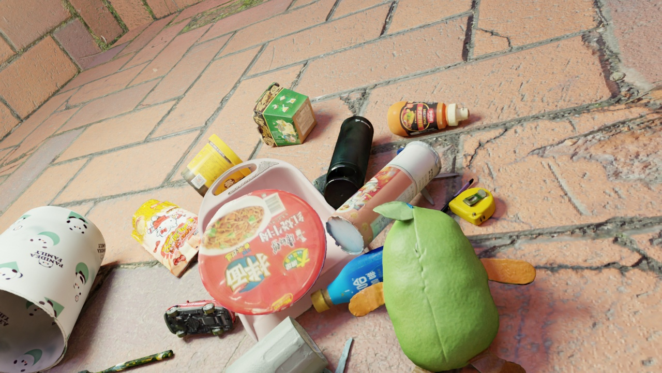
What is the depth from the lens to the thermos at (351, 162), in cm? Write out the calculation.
Opposite edges: (360, 115), (336, 209)
True size across the line of sight ~ 17.3 cm
Apparent size = sqrt((360 - 336)**2 + (209 - 115)**2) = 97 px
Focal length ~ 470 px
Distance = focal length * true size / apparent size = 470 * 17.3 / 97 = 83.8 cm
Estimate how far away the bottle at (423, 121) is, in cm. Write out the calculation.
Opposite edges: (387, 116), (469, 116)
True size across the line of sight ~ 15.5 cm
Apparent size = 469 - 387 = 82 px
Distance = focal length * true size / apparent size = 470 * 15.5 / 82 = 88.8 cm
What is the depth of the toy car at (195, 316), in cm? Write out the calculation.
Opposite edges: (164, 319), (235, 317)
True size across the line of sight ~ 11.4 cm
Apparent size = sqrt((235 - 164)**2 + (319 - 317)**2) = 71 px
Distance = focal length * true size / apparent size = 470 * 11.4 / 71 = 75.5 cm
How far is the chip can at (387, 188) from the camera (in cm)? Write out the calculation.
Opposite edges: (338, 246), (437, 153)
True size across the line of sight ~ 20.7 cm
Apparent size = sqrt((437 - 338)**2 + (246 - 153)**2) = 136 px
Distance = focal length * true size / apparent size = 470 * 20.7 / 136 = 71.5 cm
